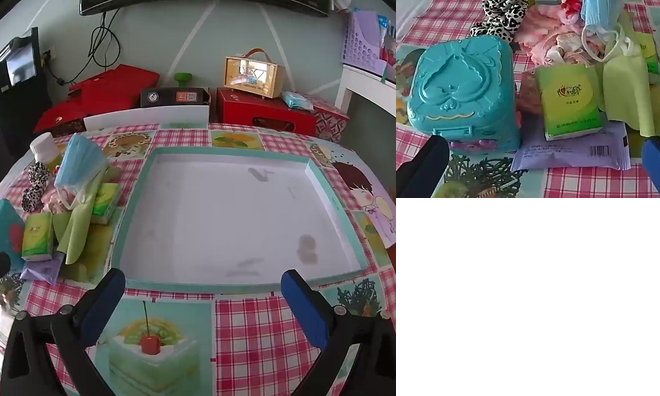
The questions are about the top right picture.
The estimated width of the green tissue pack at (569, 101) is 4.9 centimetres.
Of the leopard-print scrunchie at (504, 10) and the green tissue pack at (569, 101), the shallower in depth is the green tissue pack.
